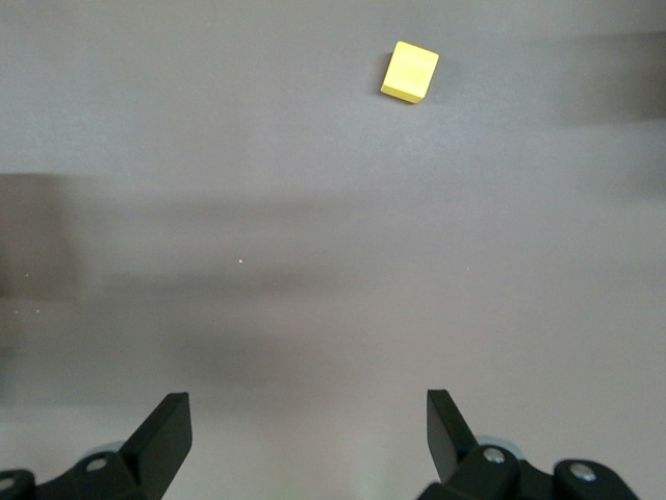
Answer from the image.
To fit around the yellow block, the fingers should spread 5.0 cm.
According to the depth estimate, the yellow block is 44.4 cm from the camera.
